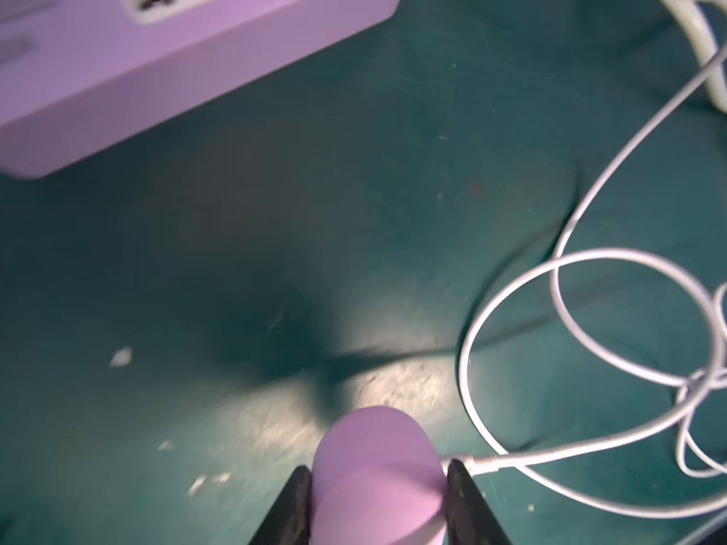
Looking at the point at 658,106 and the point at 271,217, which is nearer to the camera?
the point at 271,217

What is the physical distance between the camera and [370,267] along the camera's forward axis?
0.142 m

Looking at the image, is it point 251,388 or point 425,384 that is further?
point 425,384

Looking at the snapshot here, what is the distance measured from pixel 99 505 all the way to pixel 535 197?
0.777 ft

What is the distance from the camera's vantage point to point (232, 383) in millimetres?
130

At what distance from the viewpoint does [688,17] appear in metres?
0.163

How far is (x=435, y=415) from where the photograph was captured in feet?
0.508

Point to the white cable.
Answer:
[606, 443]

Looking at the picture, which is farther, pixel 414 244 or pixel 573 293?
pixel 573 293

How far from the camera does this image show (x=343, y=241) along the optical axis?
0.452 feet

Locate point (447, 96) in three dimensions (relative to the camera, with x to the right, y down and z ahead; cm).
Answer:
(3.9, -7.5, 14.5)

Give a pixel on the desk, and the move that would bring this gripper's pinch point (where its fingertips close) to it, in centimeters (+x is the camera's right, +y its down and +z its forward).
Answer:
(275,235), offset (-4.1, -7.1, 4.0)

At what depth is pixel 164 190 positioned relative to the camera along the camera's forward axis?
120 millimetres

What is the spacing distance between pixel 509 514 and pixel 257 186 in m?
0.219

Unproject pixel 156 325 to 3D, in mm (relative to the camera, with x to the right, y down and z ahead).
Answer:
(-81, 20, 122)

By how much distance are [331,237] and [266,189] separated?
3.2 centimetres

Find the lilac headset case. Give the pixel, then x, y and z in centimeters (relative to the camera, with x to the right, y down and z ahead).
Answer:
(373, 443), at (0.3, 4.4, 8.1)

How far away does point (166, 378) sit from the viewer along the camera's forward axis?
0.124 metres

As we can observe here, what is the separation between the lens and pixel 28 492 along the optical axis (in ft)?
0.378

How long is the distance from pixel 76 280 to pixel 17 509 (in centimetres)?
8.6
